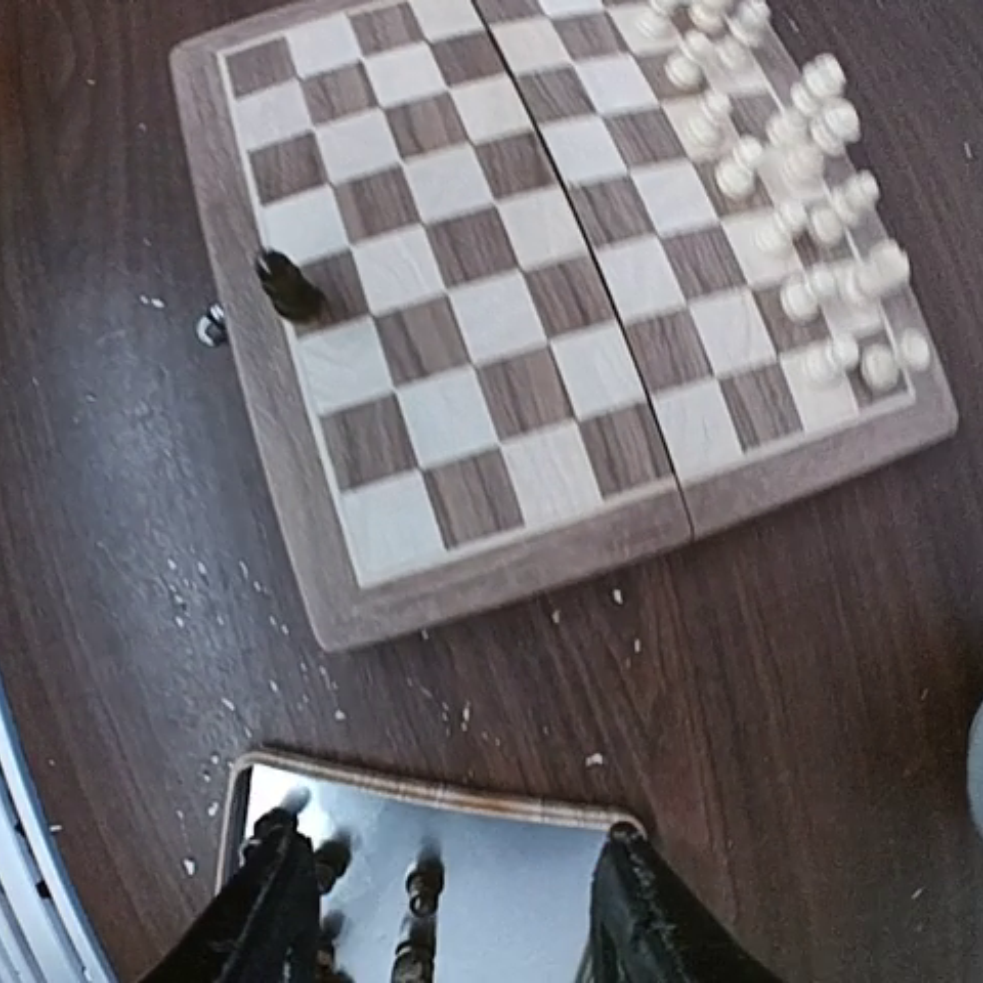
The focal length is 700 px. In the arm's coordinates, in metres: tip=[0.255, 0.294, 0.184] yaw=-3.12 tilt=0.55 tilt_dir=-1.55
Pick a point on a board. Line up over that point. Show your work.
Board: pixel (545, 388)
Where the gripper would land: (450, 688)
Gap right in the picture: about 0.036 m
Gap up in the picture: about 0.111 m
Picture right, in the arm's axes = (cos(yaw), sin(yaw)) = (cos(-3.12), sin(-3.12)) = (-1.000, -0.022)
Picture up, in the arm's axes = (-sin(yaw), cos(yaw)) = (0.022, -1.000)
Move = gap right * picture right + gap up * picture up = 0.036 * (-1.000, -0.022) + 0.111 * (0.022, -1.000) = (-0.034, -0.112) m
New position = tip + move = (0.255, 0.294) + (-0.034, -0.112) = (0.221, 0.182) m
Length of the move = sqrt((-0.034)^2 + (-0.112)^2) = 0.117 m
Already lined up (within 0.02 m)? 0.117 >= 0.02, so no
